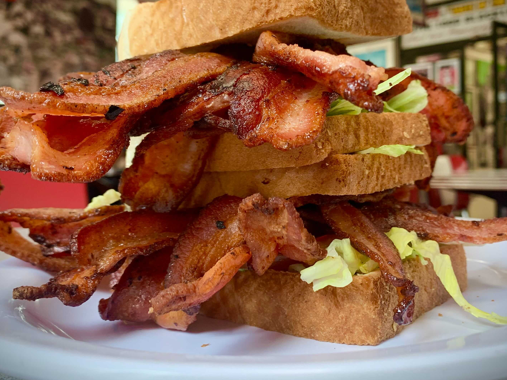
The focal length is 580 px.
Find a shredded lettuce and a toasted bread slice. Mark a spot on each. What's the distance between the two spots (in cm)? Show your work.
Shredded lettuce: pixel (442, 272), depth ~ 23.0 cm
Toasted bread slice: pixel (263, 11), depth ~ 22.7 cm
Gap in the image plane ~ 12.5 cm
Depth gap = 23.0 - 22.7 = 0.3 cm
Straight-line distance = sqrt(gap in the image plane**2 + depth gap**2) = sqrt(12.5**2 + 0.3**2) = 12.5 cm
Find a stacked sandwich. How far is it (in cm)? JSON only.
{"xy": [248, 154], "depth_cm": 23.4}
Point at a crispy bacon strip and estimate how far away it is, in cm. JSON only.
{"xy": [120, 87], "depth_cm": 20.9}
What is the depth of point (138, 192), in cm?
25.1
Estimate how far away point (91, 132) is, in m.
0.22
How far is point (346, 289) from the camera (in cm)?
20.7
